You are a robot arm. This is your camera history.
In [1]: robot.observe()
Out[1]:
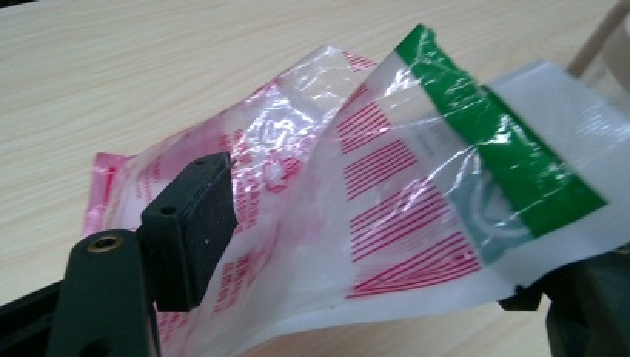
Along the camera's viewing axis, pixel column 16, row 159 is 23.2 cm out.
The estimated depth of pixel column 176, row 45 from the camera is 31.4 cm.
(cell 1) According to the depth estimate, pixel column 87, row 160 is 23.0 cm from the camera.
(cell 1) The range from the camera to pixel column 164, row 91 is 27.4 cm.
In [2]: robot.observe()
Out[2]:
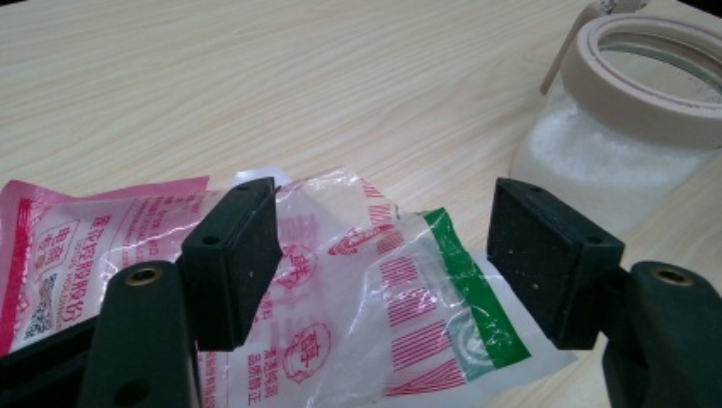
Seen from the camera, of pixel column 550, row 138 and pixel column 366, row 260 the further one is pixel column 550, row 138.
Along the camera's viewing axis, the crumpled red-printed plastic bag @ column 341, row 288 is 13.4 cm out.
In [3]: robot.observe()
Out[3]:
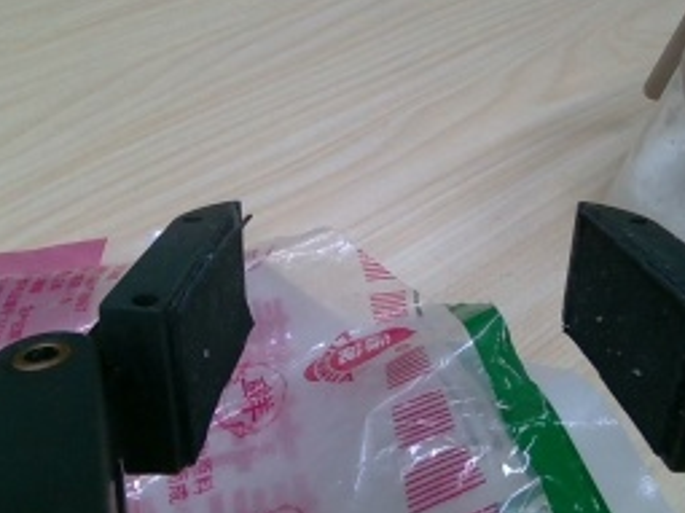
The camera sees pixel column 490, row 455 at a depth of 12.0 cm.
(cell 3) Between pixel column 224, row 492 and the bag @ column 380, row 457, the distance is 3.9 cm.
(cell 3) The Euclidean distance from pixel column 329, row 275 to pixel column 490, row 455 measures 6.5 cm.
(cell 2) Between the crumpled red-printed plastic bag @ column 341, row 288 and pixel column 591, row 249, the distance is 8.5 cm.
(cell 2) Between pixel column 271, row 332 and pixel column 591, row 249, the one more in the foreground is pixel column 591, row 249.
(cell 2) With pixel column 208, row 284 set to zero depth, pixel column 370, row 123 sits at 19.6 cm.
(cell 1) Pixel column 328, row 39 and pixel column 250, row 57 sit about 7.7 cm from each other.
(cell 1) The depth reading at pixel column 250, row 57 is 30.2 cm.
